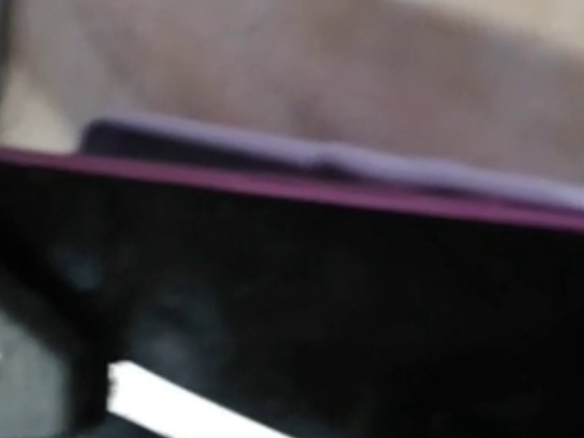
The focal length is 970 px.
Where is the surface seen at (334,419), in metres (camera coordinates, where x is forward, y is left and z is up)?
(0.124, -0.005, -0.026)

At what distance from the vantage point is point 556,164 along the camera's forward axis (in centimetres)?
13.8

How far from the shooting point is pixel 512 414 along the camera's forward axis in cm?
11.0

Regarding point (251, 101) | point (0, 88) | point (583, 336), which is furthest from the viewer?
point (0, 88)

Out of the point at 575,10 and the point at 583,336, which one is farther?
the point at 575,10

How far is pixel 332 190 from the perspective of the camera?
0.407ft

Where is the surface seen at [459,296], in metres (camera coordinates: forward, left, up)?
(0.113, -0.020, -0.009)

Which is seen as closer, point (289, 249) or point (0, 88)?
point (289, 249)

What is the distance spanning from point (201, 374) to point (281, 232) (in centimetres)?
2.5

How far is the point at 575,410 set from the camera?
0.106m

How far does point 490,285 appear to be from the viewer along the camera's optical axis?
0.111 metres

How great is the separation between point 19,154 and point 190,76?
3.01 inches

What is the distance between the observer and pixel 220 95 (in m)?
0.211

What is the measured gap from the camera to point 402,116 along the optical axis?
0.165 meters

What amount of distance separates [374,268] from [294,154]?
0.064 m

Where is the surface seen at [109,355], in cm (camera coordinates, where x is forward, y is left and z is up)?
(14.4, 2.7, -2.1)

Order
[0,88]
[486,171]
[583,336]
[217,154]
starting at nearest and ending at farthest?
1. [583,336]
2. [486,171]
3. [217,154]
4. [0,88]

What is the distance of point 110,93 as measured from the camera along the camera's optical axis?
25.4cm

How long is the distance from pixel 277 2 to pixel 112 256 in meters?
0.078

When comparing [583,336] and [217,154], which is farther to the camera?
[217,154]

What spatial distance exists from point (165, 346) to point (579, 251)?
0.061 metres

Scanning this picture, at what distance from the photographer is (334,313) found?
12.2 cm
